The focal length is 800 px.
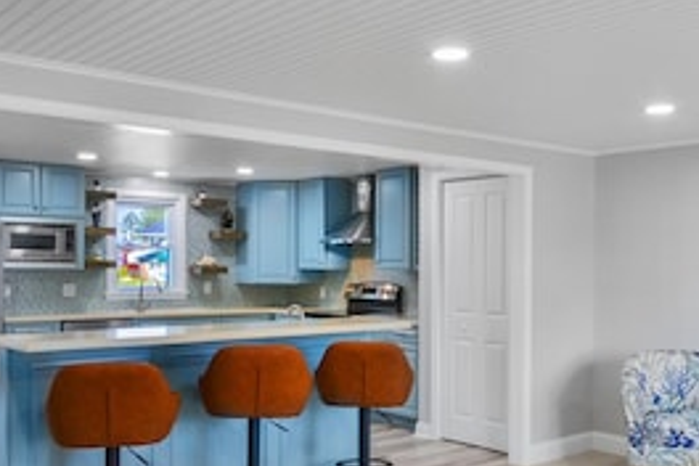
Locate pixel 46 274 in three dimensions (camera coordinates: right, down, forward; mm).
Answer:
(-2795, 410, 7525)

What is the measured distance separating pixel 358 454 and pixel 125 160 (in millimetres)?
3558

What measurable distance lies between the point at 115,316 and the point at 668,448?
5.06m

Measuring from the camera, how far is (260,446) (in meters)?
4.05

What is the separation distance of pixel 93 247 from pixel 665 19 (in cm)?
603

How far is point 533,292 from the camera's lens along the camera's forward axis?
5.56m

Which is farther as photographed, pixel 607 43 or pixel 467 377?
pixel 467 377

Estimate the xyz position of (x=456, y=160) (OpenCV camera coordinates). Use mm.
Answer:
(708, -455, 5272)

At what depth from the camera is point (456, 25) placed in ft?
10.1

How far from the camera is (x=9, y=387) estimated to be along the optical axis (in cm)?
330

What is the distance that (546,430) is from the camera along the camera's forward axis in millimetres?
5623

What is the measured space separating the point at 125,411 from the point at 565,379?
12.1ft

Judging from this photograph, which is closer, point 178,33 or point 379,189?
point 178,33

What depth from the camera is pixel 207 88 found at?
4.21 metres

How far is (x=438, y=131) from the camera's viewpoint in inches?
206

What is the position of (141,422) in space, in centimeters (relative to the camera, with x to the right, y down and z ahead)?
(-81, 75, 311)

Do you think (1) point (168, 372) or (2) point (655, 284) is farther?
(2) point (655, 284)

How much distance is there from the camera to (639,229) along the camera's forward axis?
580 centimetres

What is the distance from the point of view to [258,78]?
3963 mm

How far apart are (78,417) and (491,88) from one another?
2479mm

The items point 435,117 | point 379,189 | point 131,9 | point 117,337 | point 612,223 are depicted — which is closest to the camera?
point 131,9

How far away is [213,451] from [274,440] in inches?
14.2

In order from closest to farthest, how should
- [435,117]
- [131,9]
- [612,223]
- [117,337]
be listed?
[131,9] → [117,337] → [435,117] → [612,223]
